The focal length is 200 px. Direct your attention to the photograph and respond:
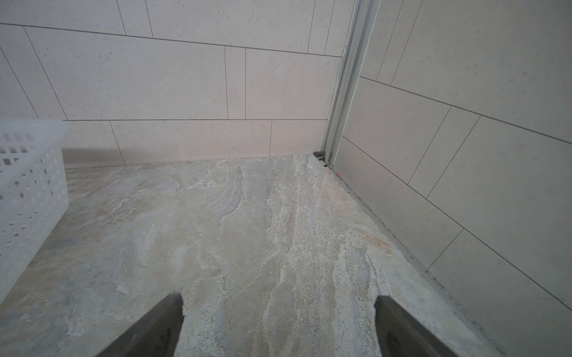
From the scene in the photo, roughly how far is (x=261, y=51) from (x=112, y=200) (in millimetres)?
351

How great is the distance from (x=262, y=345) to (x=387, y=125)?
36.5 centimetres

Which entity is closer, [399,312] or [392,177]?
[399,312]

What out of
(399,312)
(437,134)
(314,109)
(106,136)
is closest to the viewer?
(399,312)

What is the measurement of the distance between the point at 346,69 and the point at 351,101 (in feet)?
0.21

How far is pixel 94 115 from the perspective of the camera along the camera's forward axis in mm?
352

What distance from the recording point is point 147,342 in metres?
0.06

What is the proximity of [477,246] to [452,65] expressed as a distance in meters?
0.22

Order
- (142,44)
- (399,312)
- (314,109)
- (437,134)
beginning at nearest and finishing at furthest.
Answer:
(399,312) → (437,134) → (142,44) → (314,109)

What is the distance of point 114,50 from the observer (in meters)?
0.32

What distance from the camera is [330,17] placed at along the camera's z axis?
386mm

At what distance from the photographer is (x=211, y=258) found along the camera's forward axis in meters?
0.25

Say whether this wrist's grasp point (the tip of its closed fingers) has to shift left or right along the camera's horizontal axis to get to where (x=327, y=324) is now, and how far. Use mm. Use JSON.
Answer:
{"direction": "right", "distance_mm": 50}

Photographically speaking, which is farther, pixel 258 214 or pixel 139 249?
pixel 258 214

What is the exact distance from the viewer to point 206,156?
1.470 ft

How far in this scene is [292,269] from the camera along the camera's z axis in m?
0.24

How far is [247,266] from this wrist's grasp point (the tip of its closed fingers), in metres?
0.16

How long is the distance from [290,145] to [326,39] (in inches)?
8.52

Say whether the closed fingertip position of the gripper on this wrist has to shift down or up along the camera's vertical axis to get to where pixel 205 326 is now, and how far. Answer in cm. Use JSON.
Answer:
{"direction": "down", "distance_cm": 7.3}

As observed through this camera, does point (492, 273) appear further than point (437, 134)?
No

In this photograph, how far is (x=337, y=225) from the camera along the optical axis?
308 millimetres

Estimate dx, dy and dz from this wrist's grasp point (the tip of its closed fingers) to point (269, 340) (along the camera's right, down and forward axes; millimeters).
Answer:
(-8, 82, 92)

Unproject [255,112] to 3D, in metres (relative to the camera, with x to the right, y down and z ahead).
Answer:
(-0.049, -0.152, 0.434)

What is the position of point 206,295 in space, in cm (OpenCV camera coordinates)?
(-7.6, 10.7, 21.3)

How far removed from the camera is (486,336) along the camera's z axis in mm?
238

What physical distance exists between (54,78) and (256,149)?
0.35m

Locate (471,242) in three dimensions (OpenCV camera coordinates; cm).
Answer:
(25.2, 6.6, 26.0)
